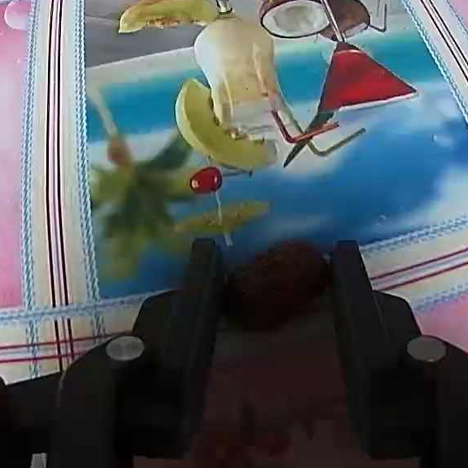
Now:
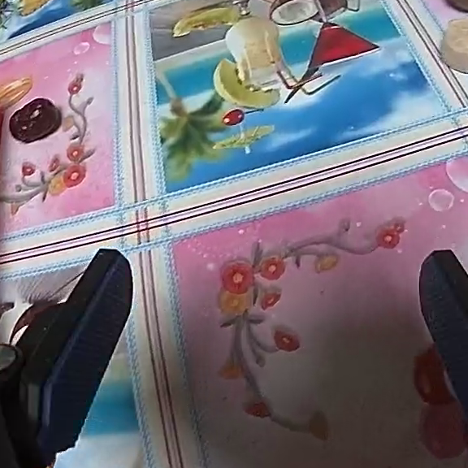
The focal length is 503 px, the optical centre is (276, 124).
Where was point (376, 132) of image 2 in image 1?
[418, 227]
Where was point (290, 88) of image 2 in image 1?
[292, 141]
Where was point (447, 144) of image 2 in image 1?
out of view
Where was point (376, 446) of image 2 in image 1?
out of view
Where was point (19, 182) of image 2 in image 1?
out of view
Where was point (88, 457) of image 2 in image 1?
out of view
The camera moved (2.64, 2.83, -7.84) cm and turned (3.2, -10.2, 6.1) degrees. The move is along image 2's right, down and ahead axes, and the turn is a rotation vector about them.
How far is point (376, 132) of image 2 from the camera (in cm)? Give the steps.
Match in image 1: (418, 227)
Lens distortion: too large to triangulate
Depth by eye ≈ 20.5 cm
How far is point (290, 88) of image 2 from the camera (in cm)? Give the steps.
Match in image 1: (292, 141)
Lens distortion: small
Without the rotation = (292, 141) rotated by (-3.2, 10.2, -6.1) degrees = (386, 163)
Shift in x = 386 − 290 = 96 px
Pixels from centre = 386 − 276 = 110 px
Depth = (focal length × move right − pixels from centre × move ahead) ÷ shift = (503 × 2.64 − 110 × (-7.84)) ÷ 96 = (1327.92 − (-862.4)) ÷ 96 = 2190.32 ÷ 96 = 22.8 cm
